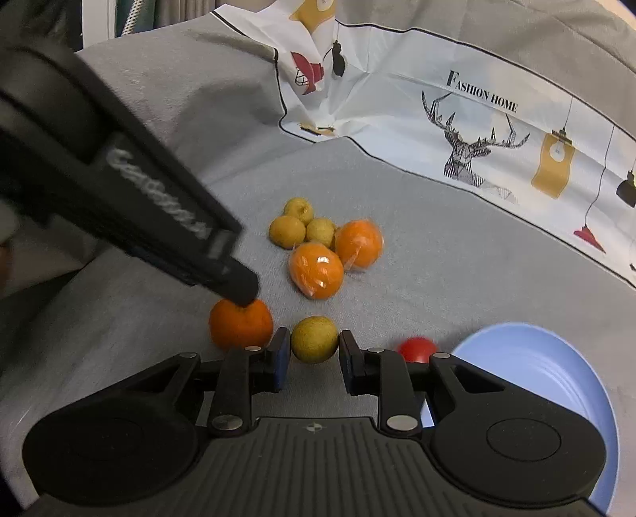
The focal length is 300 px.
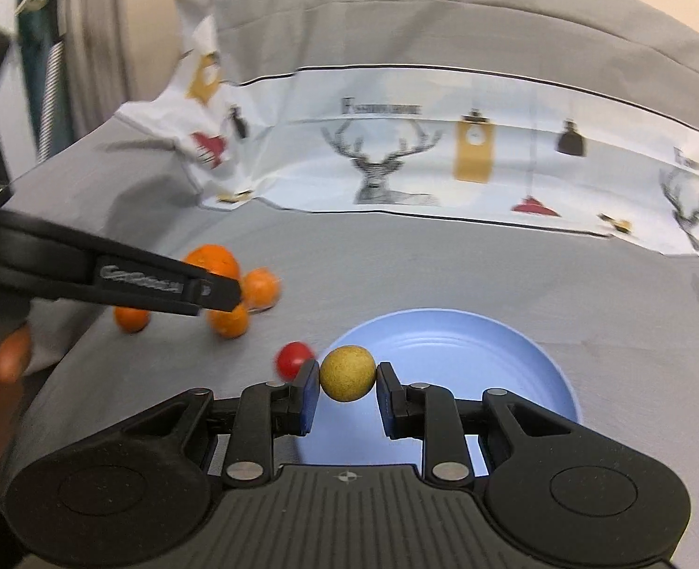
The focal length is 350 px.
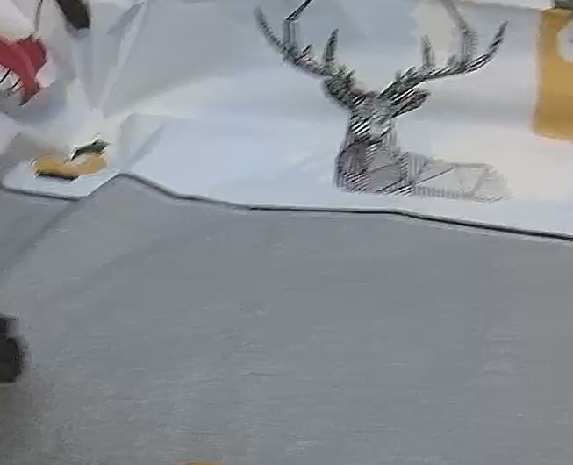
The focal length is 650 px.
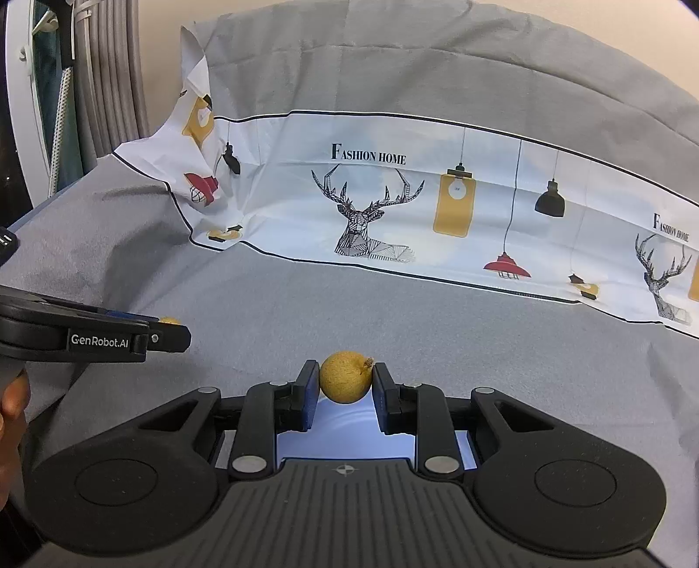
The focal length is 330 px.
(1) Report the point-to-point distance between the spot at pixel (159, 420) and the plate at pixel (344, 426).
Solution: Somewhere around 217 mm.
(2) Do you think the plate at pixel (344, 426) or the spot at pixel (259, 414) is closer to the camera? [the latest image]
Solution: That would be the spot at pixel (259, 414).
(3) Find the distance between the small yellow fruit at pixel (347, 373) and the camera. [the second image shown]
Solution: Estimated at 138 mm.
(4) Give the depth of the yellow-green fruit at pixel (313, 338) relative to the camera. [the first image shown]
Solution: About 138 mm from the camera.
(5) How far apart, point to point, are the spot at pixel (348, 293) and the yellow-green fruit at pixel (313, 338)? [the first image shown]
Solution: My estimate is 89 mm.
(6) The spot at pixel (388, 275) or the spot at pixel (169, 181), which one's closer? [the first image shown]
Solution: The spot at pixel (169, 181) is in front.
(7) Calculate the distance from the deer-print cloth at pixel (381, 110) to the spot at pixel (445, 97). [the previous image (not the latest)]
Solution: Close to 52 mm.
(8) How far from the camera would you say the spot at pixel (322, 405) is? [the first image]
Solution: Roughly 161 mm from the viewpoint.
